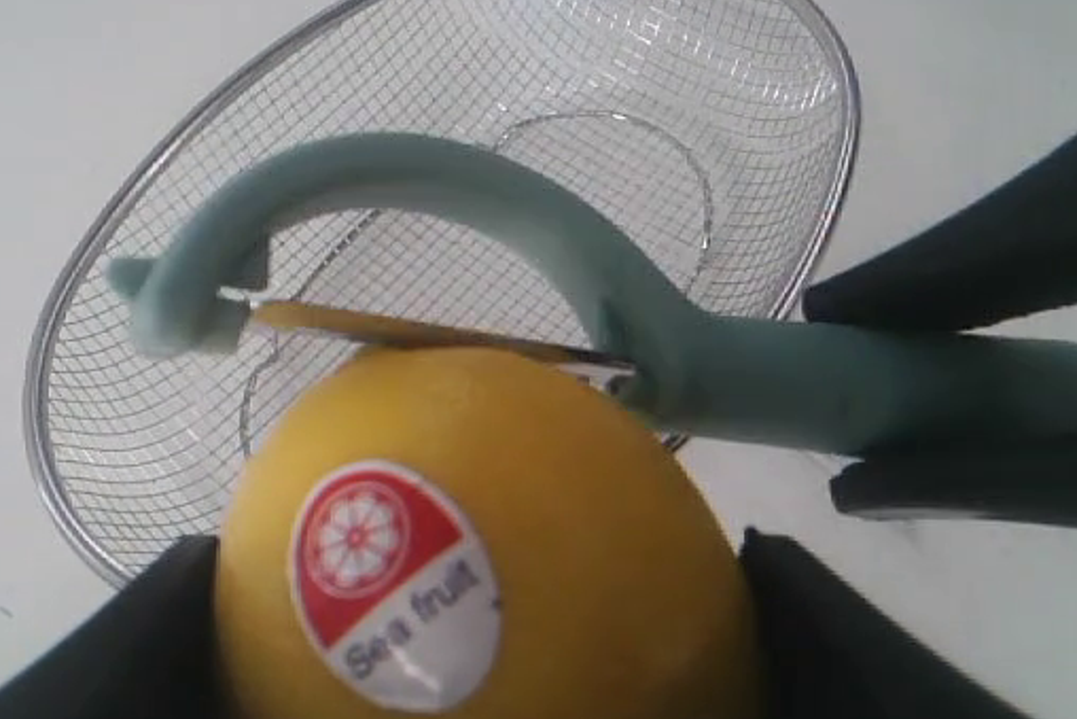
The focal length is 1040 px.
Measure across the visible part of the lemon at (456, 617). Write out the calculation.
Real size ≈ 5.3 cm
Edges: (217, 617), (751, 617)
Size in pixels = 751 - 217 = 534 px
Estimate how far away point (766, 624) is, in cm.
10.7
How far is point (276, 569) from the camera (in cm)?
9.8
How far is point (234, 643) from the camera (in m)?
0.10
